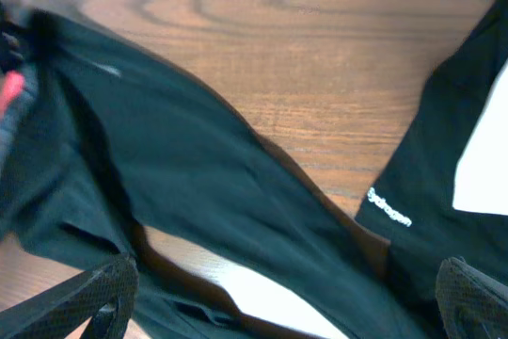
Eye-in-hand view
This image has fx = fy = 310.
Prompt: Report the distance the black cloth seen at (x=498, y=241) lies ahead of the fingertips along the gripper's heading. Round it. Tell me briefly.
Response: 15 cm forward.

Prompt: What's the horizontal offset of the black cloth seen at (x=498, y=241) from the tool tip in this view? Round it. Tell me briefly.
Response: My estimate is 19 cm to the right.

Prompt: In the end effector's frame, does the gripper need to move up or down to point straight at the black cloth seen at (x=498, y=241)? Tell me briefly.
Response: Move down.

